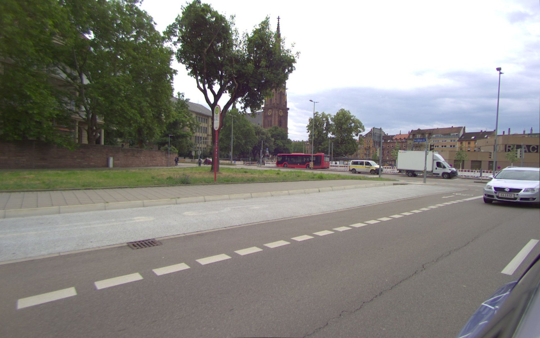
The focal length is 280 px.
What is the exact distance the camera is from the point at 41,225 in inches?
235

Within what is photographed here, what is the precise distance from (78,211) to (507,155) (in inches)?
2678

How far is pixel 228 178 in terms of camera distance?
15.0 metres

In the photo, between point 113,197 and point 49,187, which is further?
point 49,187

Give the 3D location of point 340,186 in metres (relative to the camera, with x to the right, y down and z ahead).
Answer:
(3.81, 1.03, 14.41)

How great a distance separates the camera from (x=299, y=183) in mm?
14728

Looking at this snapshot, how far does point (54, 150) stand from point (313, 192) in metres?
24.2

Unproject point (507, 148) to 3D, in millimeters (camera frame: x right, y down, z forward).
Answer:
(45674, -3074, 52890)

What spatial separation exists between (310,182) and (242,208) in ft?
24.4

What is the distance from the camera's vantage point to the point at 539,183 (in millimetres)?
9982

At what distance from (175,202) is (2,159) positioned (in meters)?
21.2

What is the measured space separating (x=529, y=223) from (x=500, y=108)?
33038mm

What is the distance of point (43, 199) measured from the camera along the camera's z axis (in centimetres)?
771

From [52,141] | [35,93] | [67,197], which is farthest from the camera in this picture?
[52,141]

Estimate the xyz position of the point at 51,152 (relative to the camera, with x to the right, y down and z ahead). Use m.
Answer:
(-18.92, -1.09, 24.59)

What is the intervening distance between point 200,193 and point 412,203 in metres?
8.07

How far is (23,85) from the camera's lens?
66.4ft

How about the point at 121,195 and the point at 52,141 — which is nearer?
the point at 121,195

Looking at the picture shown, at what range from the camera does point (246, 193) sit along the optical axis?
10719mm

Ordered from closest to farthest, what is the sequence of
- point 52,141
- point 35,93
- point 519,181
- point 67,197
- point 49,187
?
point 67,197
point 49,187
point 519,181
point 35,93
point 52,141

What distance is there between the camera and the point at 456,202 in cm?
1097

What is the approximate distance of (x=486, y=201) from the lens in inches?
447

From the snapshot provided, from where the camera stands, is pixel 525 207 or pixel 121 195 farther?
pixel 525 207
